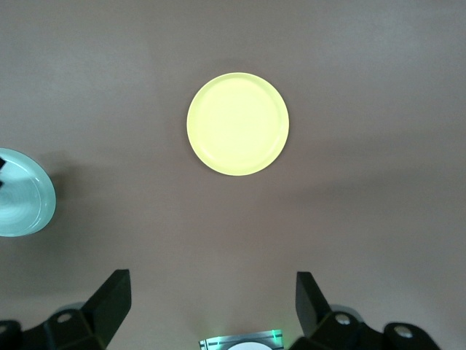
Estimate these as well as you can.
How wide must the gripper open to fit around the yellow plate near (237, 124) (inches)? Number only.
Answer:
7.3
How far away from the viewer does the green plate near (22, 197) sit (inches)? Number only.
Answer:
19.6
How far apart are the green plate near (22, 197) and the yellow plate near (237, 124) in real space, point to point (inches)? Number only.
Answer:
16.0
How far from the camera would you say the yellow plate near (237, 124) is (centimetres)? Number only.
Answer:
52.0
